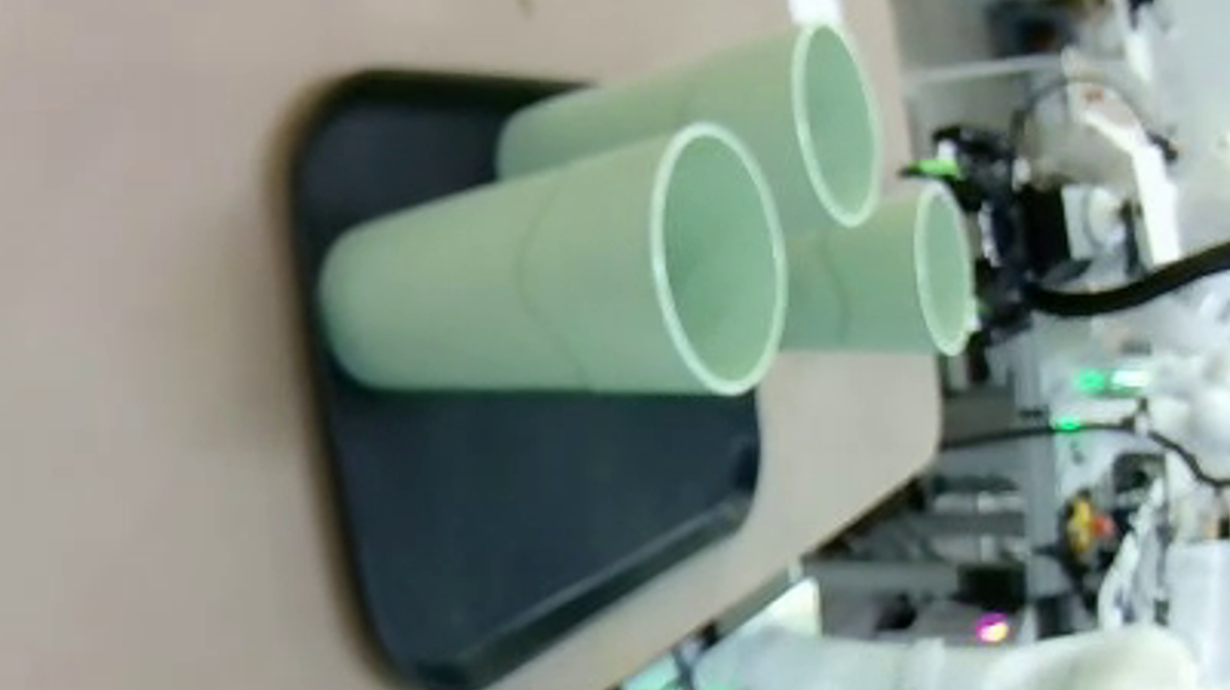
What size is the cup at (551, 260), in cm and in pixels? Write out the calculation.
True size: about 17.1 cm
Edges: (326, 260), (783, 260)
Size in pixels = 783 - 326 = 457 px
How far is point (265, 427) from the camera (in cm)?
39.5
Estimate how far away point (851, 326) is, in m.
0.542
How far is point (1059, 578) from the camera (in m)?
2.138
